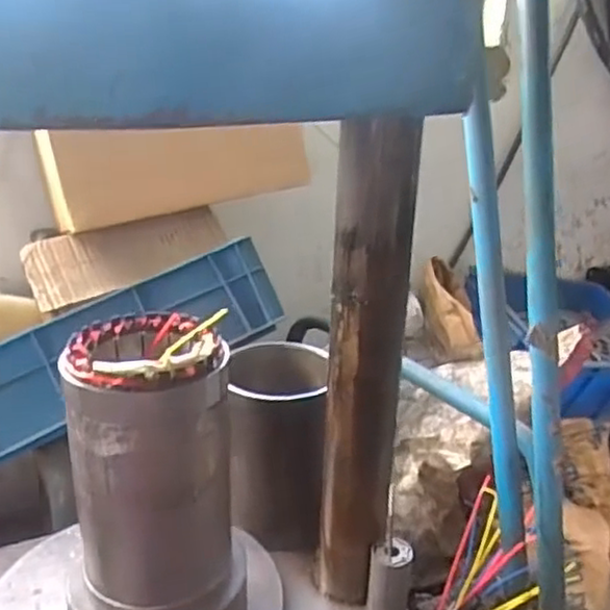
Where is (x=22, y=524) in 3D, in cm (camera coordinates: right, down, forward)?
(-41.1, 31.9, 102.9)

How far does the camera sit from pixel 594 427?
1.27 meters

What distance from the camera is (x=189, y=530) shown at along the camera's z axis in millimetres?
537

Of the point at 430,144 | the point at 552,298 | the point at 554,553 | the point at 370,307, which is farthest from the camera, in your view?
the point at 430,144

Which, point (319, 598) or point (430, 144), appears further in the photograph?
point (430, 144)

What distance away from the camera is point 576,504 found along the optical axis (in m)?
1.25

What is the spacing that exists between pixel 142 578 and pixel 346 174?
0.34 meters

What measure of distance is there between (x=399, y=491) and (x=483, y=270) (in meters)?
0.32

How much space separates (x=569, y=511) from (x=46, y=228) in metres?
1.00

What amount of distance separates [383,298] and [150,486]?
0.23m

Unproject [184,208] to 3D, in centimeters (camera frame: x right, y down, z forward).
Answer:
(-15.4, -12.3, 90.7)

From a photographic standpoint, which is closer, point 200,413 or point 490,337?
point 200,413

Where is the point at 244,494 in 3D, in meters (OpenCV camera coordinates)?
(-0.064, 0.199, 0.736)

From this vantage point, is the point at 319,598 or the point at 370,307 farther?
the point at 319,598

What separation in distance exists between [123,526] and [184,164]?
0.50 metres

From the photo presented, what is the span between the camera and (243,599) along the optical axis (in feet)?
2.01

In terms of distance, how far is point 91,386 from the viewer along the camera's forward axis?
0.48m

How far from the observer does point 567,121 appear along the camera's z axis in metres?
1.50

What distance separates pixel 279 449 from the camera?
72.2cm

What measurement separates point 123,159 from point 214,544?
477mm

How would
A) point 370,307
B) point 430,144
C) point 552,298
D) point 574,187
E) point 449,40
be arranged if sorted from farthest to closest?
1. point 574,187
2. point 430,144
3. point 552,298
4. point 370,307
5. point 449,40

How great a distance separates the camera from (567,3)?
4.342 feet

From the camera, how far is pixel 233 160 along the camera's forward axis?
92.2cm
